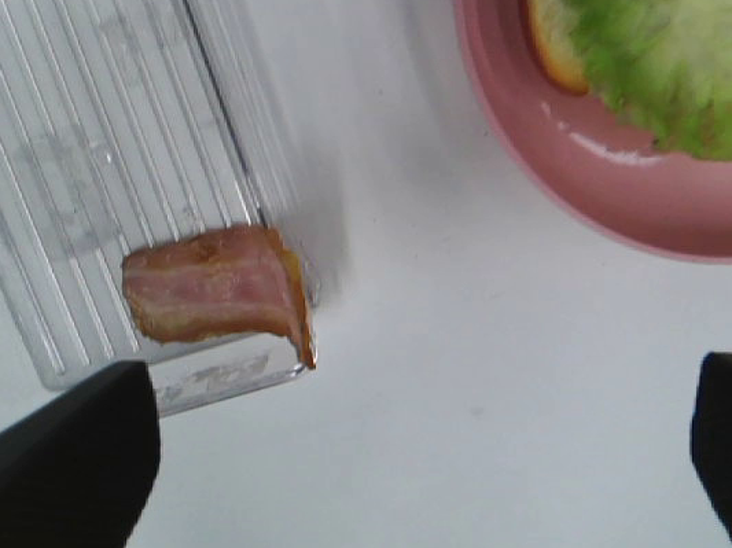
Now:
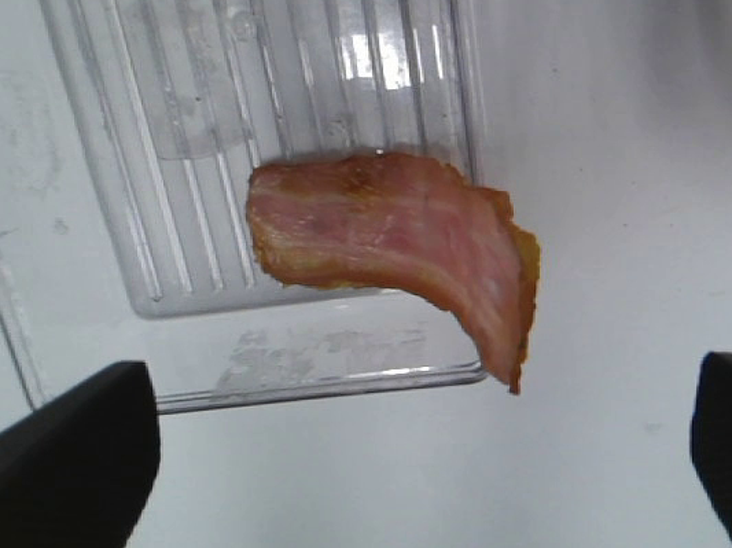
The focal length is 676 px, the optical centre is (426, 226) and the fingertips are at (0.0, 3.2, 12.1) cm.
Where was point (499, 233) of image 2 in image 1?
[275, 256]
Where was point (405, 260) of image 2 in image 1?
[252, 307]
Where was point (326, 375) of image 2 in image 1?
[191, 396]
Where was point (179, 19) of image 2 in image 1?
[54, 156]
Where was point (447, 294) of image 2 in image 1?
[283, 325]
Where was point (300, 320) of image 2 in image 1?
[175, 368]
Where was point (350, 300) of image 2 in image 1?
[214, 347]
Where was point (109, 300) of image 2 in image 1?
[22, 382]
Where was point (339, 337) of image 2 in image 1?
[205, 372]
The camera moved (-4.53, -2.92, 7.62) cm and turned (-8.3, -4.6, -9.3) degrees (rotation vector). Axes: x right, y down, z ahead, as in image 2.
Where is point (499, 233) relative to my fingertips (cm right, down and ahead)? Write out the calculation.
Match in image 1: (275, 256)
Lens distortion: small
With the camera's turn undone = (275, 256) rotated by (8.3, 4.6, 9.3) degrees = (335, 138)
Parallax in x = 335 - 499 = -164 px
Pixels from centre = 335 - 426 = -91 px
Depth = (focal length * move right - pixels from centre * move ahead) / parallax = (676 * (-4.53) - (-91) * 7.62) / (-164) = (-3062.28 - (-693.42)) / (-164) = -2368.86 / (-164) = 14.4 cm
Right of the camera = (x - centre x) * depth / focal length = (499 - 426) * 14.4 / 676 = 1.6 cm
Down from the camera = (y - centre y) * depth / focal length = (233 - 226) * 14.4 / 676 = 0.1 cm
Offset = (right, down, depth) - fingertips = (1.6, 0.1, 14.4) - (0.0, 3.2, 12.1) = (1.6, -3.1, 2.3) cm
Between the fingers? no
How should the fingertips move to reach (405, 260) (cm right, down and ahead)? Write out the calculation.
Match in image 1: (252, 307)
Lens distortion: small
With the camera's turn undone = (252, 307) rotated by (8.3, 4.6, 9.3) degrees = (307, 184)
Parallax in x = 307 - 405 = -98 px
Pixels from centre = 307 - 426 = -119 px
Depth = (focal length * move right - pixels from centre * move ahead) / parallax = (676 * (-4.53) - (-119) * 7.62) / (-98) = (-3062.28 - (-906.78)) / (-98) = -2155.5 / (-98) = 22.0 cm
Right of the camera = (x - centre x) * depth / focal length = (405 - 426) * 22.0 / 676 = -0.7 cm
Down from the camera = (y - centre y) * depth / focal length = (260 - 226) * 22.0 / 676 = 1.1 cm
Offset = (right, down, depth) - fingertips = (-0.7, 1.1, 22.0) - (0.0, 3.2, 12.1) = (-0.7, -2.1, 9.9) cm
Between the fingers? no
